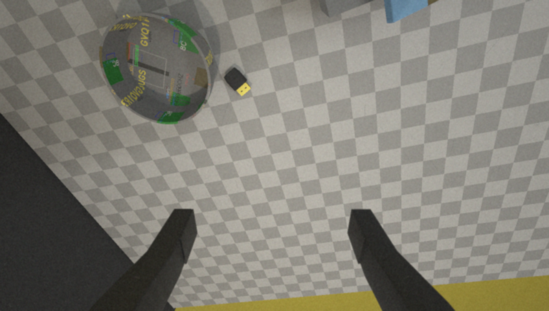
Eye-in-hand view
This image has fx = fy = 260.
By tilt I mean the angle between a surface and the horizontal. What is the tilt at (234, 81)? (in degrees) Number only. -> 1
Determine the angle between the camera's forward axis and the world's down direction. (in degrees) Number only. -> 33
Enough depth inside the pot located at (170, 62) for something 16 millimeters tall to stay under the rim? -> yes
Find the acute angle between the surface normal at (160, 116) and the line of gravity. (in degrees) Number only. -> 86
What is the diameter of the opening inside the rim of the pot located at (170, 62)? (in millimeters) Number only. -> 99
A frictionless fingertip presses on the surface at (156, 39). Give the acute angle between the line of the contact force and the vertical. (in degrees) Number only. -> 0
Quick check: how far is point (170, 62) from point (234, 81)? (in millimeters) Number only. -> 68
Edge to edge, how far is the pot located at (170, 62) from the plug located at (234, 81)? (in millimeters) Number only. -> 9
